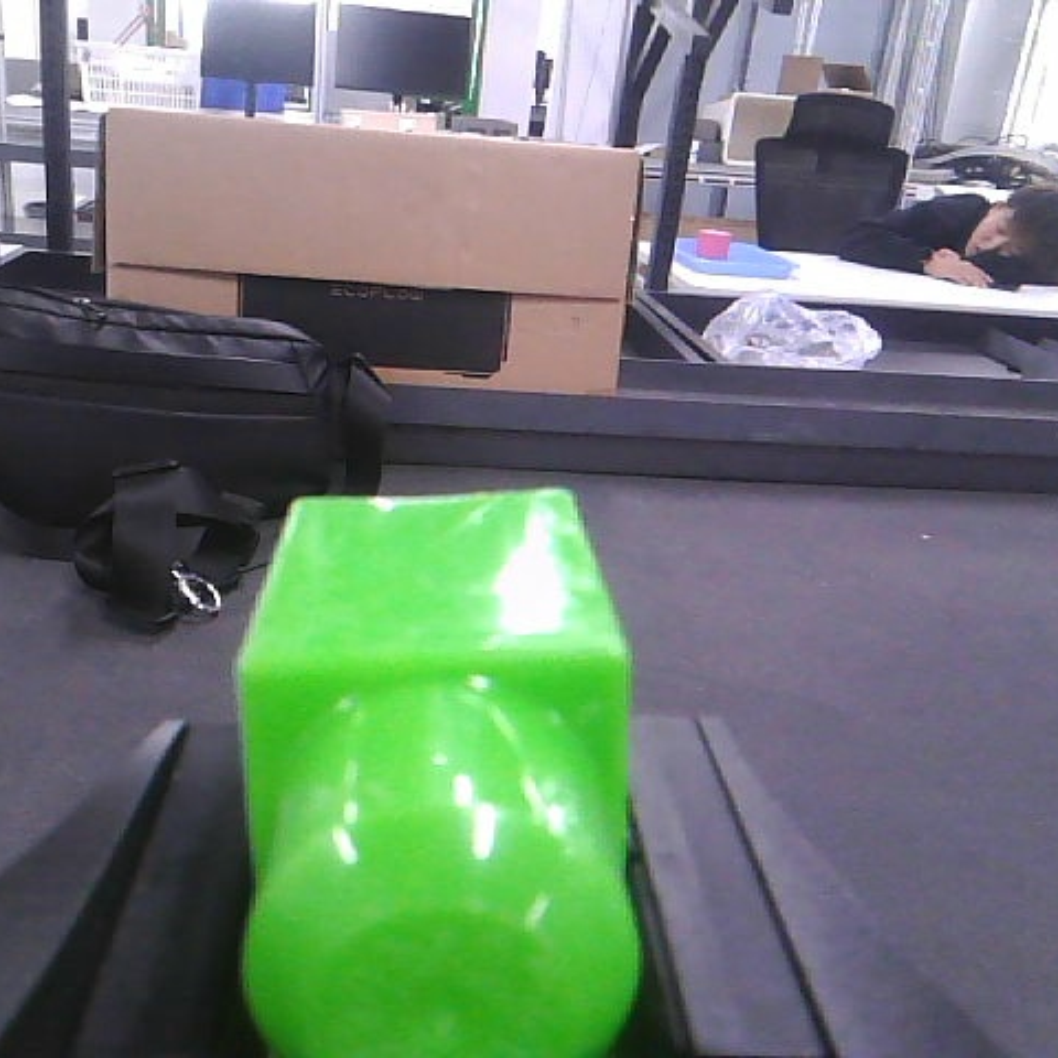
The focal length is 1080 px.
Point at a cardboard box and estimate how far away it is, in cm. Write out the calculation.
Pixel: (463, 258)
Edges: (106, 231), (629, 275)
Apparent size = sqrt((629 - 106)^2 + (275 - 231)^2) = 525 px
True size: about 44.0 cm
Depth = focal length * true size / apparent size = 1080 * 44.0 / 525 = 90.5 cm
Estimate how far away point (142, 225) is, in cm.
88.6
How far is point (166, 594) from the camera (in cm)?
66.0
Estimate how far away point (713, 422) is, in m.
0.964
